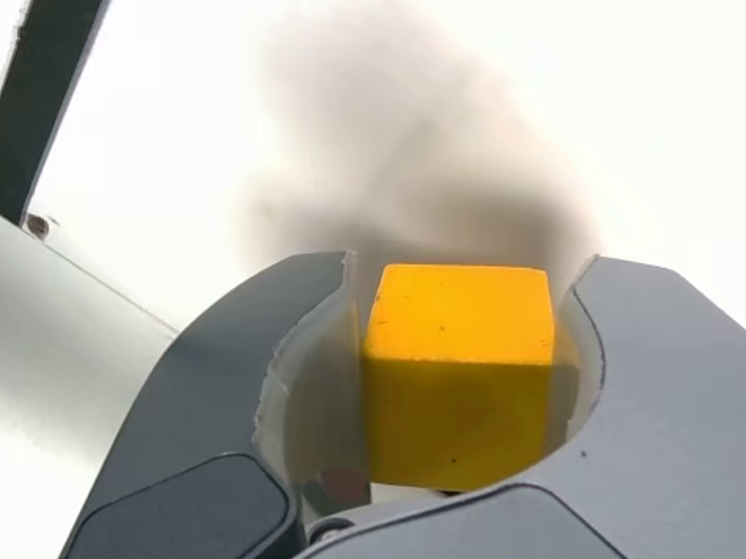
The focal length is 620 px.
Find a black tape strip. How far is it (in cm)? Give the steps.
Pixel: (52, 65)
Edges: (12, 58), (75, 81)
Size in pixels = sqrt((75 - 12)**2 + (81 - 58)**2) = 67 px
Physical size ~ 2.0 cm
Distance from the camera = focal length * physical size / size in pixels = 620 * 2.0 / 67 = 18.5 cm
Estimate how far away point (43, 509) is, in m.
0.297
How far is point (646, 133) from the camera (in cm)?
16.6
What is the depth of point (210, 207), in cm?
19.8
